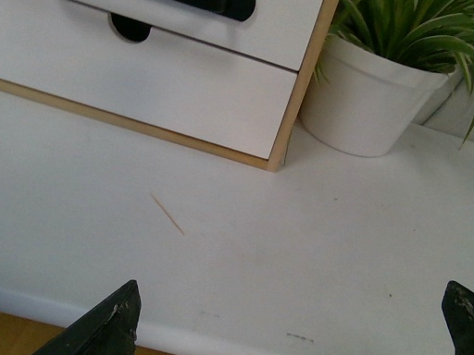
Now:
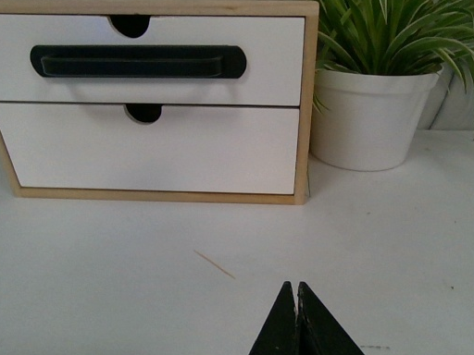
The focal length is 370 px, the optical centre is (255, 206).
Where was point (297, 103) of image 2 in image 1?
[297, 67]
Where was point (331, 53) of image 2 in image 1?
[350, 19]
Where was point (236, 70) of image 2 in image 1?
[241, 12]
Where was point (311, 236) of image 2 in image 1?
[273, 208]
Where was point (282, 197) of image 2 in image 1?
[256, 159]
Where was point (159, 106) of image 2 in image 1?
[148, 27]
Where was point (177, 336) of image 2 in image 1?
[109, 281]
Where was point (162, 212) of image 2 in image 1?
[128, 141]
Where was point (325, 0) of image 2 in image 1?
out of view
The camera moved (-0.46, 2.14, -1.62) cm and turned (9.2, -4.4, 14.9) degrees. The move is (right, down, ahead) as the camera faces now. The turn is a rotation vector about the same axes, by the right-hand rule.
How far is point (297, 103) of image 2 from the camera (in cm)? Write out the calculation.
Same point in image 1: (297, 67)
Lens distortion: small
Corrected for the turn = (297, 67) rotated by (-9.2, 4.4, -14.9) degrees = (295, 121)
Parallax in y = 121 − 103 = 18 px
Pixels from centre = 121 − 206 = -85 px
Depth = (focal length × move down − pixels from centre × move ahead) / parallax = (370 × 2.14 − (-85) × (-1.62)) / 18 = (791.8 − 137.7) / 18 = 654.1 / 18 = 36.3 cm
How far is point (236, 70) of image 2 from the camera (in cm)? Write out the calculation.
Same point in image 1: (241, 12)
Lens distortion: small
Corrected for the turn = (241, 12) rotated by (-9.2, 4.4, -14.9) degrees = (231, 88)
Parallax in y = 88 − 70 = 18 px
Pixels from centre = 88 − 206 = -118 px
Depth = (focal length × move down − pixels from centre × move ahead) / parallax = (370 × 2.14 − (-118) × (-1.62)) / 18 = (791.8 − 191.16) / 18 = 600.64 / 18 = 33.4 cm
